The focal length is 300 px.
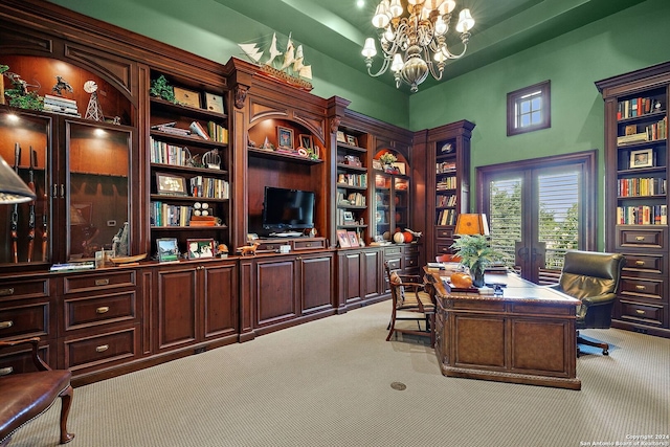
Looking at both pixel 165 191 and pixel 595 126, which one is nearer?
pixel 165 191

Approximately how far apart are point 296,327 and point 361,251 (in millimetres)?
1636

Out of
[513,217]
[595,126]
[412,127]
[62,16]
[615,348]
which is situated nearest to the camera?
[62,16]

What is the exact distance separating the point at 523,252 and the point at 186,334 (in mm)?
5243

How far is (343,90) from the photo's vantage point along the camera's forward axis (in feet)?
17.9

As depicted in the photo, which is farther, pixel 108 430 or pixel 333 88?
pixel 333 88

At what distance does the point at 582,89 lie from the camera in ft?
14.7

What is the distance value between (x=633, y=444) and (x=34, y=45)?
5454mm

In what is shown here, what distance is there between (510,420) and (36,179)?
4.33 meters

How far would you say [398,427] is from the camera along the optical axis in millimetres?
2043

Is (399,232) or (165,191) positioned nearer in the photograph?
(165,191)

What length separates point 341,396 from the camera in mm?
2432

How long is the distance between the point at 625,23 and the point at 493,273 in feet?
13.1

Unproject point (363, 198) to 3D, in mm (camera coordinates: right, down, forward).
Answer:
(522, -455, 5383)

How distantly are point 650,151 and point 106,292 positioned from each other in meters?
6.47

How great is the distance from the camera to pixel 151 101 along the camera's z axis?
10.5 ft

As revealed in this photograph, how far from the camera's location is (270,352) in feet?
10.8

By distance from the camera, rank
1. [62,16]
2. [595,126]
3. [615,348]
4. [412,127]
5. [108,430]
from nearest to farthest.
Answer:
1. [108,430]
2. [62,16]
3. [615,348]
4. [595,126]
5. [412,127]

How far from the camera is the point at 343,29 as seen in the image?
15.1 feet

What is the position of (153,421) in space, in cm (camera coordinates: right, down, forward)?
(-130, 142, 213)

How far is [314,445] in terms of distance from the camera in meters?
1.90

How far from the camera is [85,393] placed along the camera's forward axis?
8.24 ft

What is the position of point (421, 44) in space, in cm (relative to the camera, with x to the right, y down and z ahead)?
(92, -191, 317)
